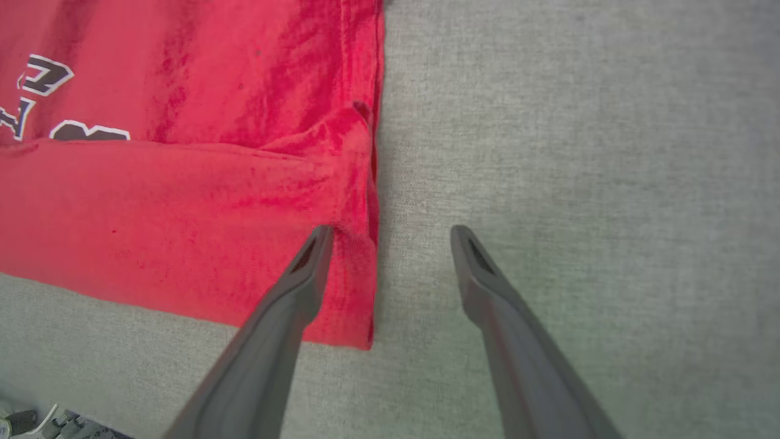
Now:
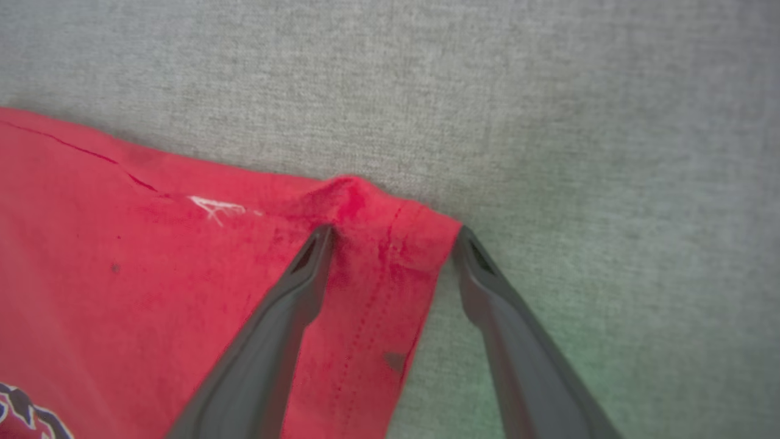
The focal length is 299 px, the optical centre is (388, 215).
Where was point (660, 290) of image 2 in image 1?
[609, 49]
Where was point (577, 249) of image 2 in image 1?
[544, 31]
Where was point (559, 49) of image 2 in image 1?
out of view
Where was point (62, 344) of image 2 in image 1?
[120, 184]
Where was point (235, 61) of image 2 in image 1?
out of view
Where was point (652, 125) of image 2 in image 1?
out of view
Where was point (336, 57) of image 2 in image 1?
out of view
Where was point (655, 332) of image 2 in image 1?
[615, 78]
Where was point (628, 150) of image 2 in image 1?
out of view
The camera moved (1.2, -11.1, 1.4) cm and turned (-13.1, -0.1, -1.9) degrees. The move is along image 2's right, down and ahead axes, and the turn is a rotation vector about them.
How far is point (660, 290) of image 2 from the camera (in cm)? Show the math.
Match in image 1: (609, 49)
Lens distortion: too large to triangulate
Estimated depth ≈ 8.4 cm
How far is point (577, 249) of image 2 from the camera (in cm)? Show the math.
Match in image 1: (544, 31)
Lens distortion: small
Corrected for the turn = (544, 31) rotated by (13.1, 0.1, 1.9) degrees = (584, -74)
Shift in y = -74 − 249 = -323 px
Pixels from centre = -74 − 215 = -289 px
Depth = (focal length × move down − pixels from centre × move ahead) ÷ shift = (299 × (-11.1) − (-289) × 1.4) ÷ (-323) = (-3318.9 − (-404.6)) ÷ (-323) = -2914.3 ÷ (-323) = 9.0 cm
